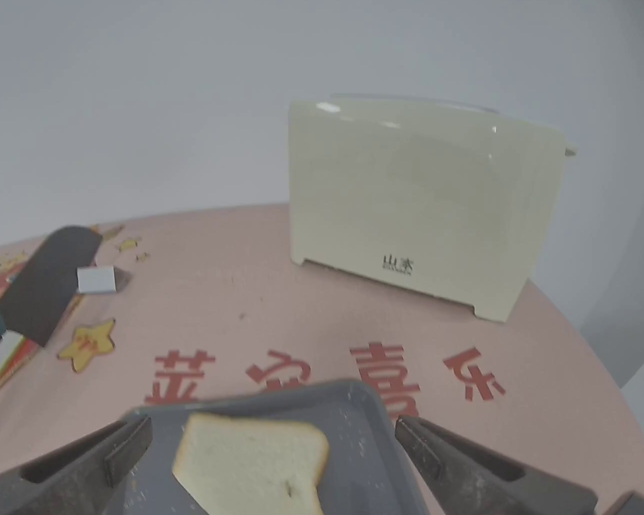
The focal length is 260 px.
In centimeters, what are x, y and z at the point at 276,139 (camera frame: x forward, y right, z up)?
(39.5, -6.6, 18.8)

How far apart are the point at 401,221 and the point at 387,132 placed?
0.224 ft

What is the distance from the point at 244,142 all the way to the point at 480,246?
0.36 meters

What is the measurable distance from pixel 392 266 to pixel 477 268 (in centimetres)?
7.1

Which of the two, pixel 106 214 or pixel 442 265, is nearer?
pixel 442 265

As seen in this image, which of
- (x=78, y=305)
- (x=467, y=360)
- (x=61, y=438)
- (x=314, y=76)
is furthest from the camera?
(x=314, y=76)

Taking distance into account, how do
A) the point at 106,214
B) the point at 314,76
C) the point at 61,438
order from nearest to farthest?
the point at 61,438
the point at 314,76
the point at 106,214

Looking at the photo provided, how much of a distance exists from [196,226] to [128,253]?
0.362 ft

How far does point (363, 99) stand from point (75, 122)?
1.590 ft

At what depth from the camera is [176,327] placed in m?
0.19

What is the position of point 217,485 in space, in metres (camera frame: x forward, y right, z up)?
(0.083, -0.043, -0.102)

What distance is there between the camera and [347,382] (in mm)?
144

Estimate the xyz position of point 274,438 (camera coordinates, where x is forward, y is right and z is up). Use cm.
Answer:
(10.8, -2.0, -8.9)

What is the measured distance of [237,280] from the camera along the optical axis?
254 millimetres

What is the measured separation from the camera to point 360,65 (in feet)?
1.17

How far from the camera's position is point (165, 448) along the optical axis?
0.10 meters

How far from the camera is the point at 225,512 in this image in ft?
0.24

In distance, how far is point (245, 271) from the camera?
0.27 meters

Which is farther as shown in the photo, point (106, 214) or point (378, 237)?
point (106, 214)

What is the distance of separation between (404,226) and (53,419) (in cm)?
30.6

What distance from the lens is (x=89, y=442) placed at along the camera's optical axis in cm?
4.7

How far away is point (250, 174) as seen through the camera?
0.42 metres

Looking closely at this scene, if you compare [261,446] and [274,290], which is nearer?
[261,446]
